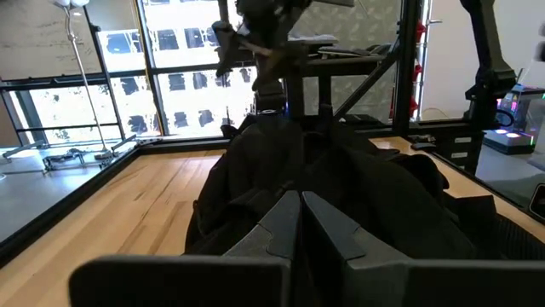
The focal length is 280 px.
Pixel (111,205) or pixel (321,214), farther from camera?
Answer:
pixel (111,205)
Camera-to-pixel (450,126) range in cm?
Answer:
71.8
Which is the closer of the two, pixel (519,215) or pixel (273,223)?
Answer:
pixel (273,223)
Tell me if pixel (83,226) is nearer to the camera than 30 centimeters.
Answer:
nope
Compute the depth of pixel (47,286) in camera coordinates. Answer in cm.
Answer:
29.1
